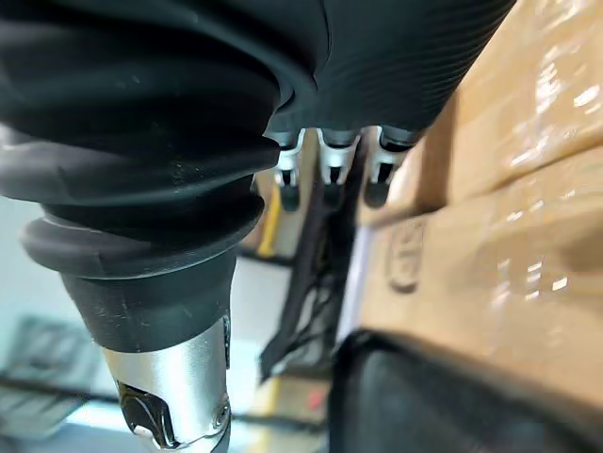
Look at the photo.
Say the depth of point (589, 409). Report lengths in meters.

0.101

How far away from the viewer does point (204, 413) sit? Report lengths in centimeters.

8.7

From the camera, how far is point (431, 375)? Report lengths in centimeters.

16.5

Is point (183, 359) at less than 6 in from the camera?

Yes.

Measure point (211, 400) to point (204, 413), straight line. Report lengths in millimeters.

4

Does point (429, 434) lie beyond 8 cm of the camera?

Yes.

